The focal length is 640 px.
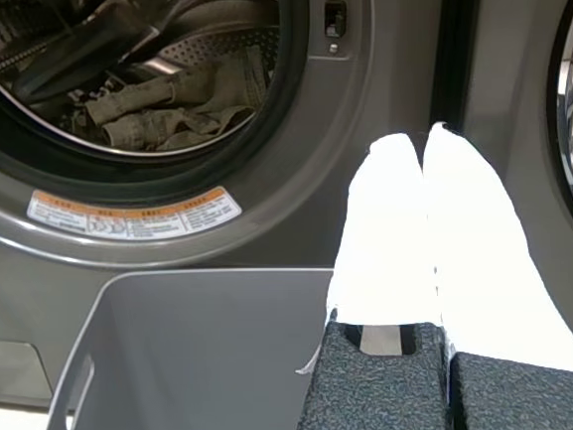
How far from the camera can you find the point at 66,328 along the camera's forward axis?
32.60 inches

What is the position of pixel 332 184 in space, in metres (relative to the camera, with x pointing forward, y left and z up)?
(0.662, -0.048, 0.033)

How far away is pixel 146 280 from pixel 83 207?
0.377 ft

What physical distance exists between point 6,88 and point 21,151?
3.90 inches

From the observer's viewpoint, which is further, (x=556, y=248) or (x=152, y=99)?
(x=152, y=99)

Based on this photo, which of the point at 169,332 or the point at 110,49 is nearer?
the point at 169,332

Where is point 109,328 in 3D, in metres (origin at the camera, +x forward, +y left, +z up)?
(0.725, 0.186, -0.119)

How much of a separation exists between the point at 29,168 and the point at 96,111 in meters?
0.14

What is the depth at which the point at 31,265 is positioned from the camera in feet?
2.54

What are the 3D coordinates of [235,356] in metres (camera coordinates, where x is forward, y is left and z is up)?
(0.793, 0.058, -0.167)

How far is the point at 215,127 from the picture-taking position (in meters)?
0.88

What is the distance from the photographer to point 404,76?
0.60 meters

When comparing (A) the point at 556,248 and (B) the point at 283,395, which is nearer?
(A) the point at 556,248

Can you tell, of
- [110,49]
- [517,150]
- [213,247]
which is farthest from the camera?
[110,49]

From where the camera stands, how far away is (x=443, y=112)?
2.076 ft

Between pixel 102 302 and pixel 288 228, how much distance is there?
208mm

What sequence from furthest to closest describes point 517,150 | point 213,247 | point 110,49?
point 110,49 → point 213,247 → point 517,150

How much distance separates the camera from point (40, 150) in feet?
2.54

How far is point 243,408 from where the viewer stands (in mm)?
847

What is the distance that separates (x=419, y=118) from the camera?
0.63m

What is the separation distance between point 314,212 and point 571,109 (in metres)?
0.28

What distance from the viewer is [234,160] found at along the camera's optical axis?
69.4 cm

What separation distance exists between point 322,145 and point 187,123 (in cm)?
27.3
